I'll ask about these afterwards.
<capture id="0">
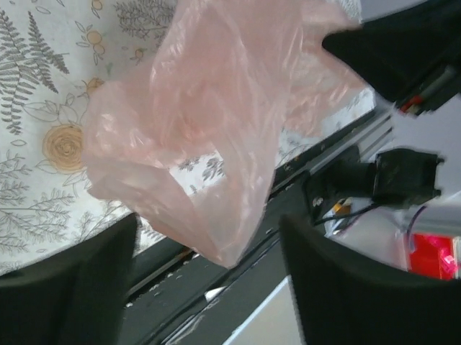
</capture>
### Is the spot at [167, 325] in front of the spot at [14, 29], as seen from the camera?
no

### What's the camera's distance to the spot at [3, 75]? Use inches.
It's about 8 inches away.

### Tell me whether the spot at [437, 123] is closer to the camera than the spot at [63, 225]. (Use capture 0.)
no

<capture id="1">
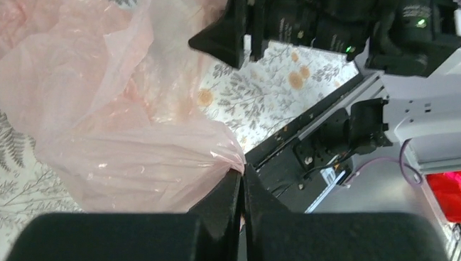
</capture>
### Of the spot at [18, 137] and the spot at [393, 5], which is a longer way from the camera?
The spot at [18, 137], I'd say.

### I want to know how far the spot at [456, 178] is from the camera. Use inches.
Roughly 31 inches from the viewpoint.

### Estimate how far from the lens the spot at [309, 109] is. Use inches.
25 inches from the camera.

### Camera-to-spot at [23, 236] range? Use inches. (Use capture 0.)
I'd estimate 9 inches.

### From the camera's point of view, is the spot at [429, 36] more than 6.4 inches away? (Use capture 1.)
yes

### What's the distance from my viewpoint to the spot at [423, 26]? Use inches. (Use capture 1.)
Close to 11 inches.

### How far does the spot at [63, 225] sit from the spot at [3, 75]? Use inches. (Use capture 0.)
Best guess: 5 inches.

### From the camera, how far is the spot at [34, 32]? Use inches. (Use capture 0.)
It's 9 inches away.

